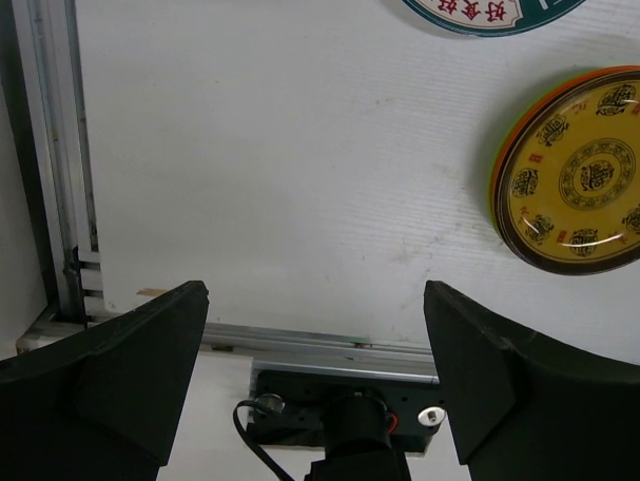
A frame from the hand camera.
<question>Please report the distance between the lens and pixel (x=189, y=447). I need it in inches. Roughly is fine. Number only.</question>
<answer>18</answer>
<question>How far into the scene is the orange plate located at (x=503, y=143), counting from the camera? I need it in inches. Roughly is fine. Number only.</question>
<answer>12</answer>
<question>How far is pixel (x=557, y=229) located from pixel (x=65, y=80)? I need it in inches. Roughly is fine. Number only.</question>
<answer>15</answer>
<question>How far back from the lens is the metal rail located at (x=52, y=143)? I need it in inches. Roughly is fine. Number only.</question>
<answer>13</answer>
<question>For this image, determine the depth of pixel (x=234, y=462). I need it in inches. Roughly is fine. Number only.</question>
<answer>18</answer>
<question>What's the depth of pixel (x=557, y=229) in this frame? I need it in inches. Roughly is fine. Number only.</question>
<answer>12</answer>
